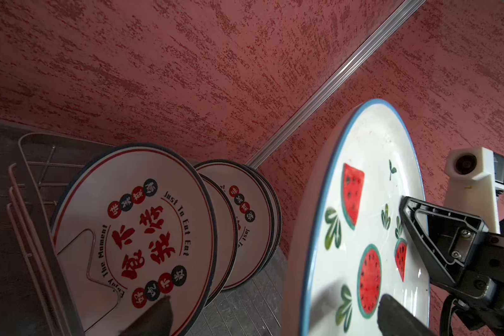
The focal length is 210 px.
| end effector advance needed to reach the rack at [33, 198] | 9.7 centimeters. |
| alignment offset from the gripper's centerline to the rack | 20.2 centimeters to the left / 0.0 centimeters up. |
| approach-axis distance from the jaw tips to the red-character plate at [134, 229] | 12.7 centimeters. |
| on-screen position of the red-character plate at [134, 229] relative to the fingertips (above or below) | Above. |
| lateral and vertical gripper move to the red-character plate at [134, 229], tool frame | 15.1 centimeters to the left / 5.4 centimeters down. |
